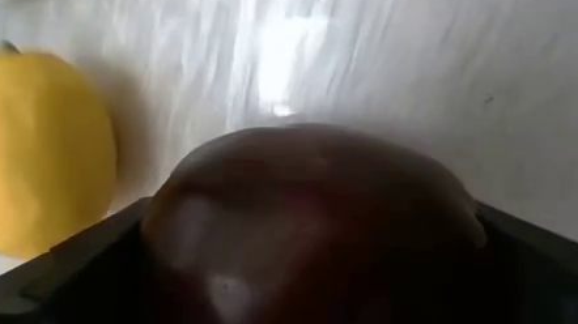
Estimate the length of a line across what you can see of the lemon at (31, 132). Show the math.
Real span ≈ 6.0 cm
Opposite edges: (2, 254), (50, 54)
Span in pixels = √((50 − 2)² + (254 − 54)²) = 206 px
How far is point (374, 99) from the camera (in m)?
0.135
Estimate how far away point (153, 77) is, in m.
0.151
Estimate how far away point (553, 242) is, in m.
0.078
